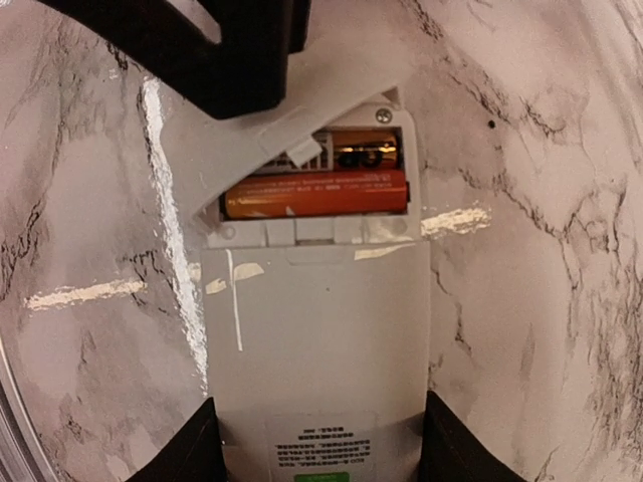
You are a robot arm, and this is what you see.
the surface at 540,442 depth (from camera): 3.9 in.
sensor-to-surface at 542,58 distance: 3.8 in.
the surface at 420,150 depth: 3.8 in.
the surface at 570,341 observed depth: 3.9 in.
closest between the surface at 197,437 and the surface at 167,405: The surface at 197,437.
